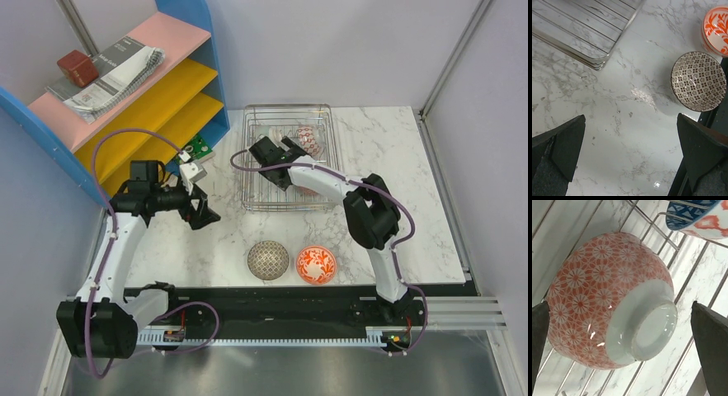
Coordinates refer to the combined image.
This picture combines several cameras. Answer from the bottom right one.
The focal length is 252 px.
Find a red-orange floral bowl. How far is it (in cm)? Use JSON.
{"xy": [604, 300], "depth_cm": 16.6}
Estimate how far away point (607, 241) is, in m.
0.189
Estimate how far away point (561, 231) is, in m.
0.199
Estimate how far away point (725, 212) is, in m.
0.154
